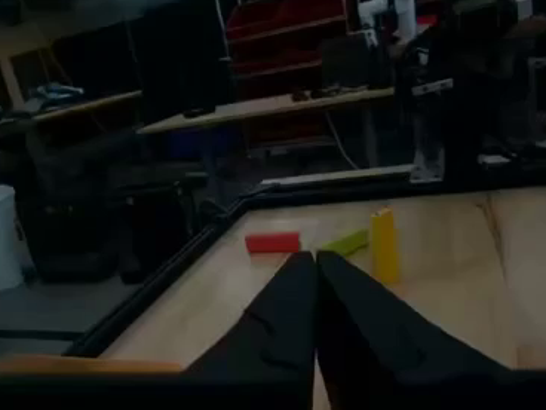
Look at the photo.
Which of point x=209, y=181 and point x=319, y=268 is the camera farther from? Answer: point x=209, y=181
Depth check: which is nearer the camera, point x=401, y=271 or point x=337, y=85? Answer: point x=401, y=271
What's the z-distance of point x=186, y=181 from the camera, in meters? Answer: 2.65
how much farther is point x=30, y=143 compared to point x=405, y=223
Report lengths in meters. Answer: 2.74
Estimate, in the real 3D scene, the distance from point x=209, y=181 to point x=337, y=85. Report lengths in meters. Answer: 1.27
